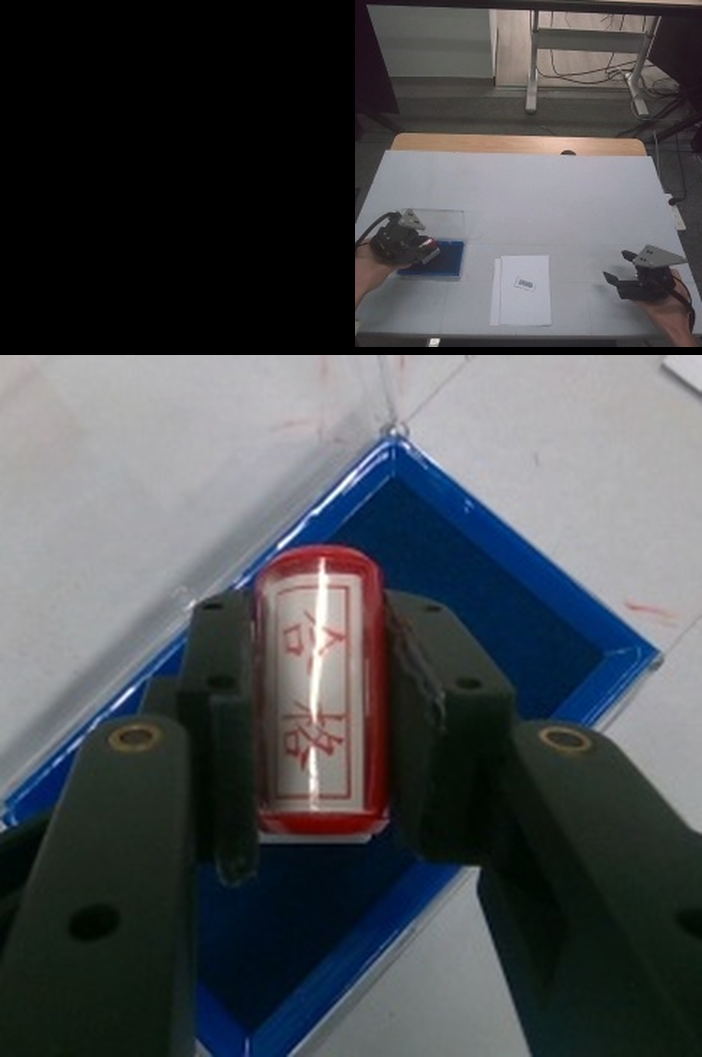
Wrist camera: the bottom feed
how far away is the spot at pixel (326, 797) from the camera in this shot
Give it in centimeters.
Depth: 10.1 cm.
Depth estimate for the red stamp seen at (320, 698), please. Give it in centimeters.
Looks like 10.2 cm.
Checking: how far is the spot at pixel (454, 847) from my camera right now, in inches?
It's about 3.7 in away.
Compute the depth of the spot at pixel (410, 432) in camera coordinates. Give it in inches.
Estimated at 7.0 in.
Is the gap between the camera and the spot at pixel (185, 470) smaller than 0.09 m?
Nope.
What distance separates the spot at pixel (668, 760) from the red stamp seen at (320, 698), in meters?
They're about 0.106 m apart.
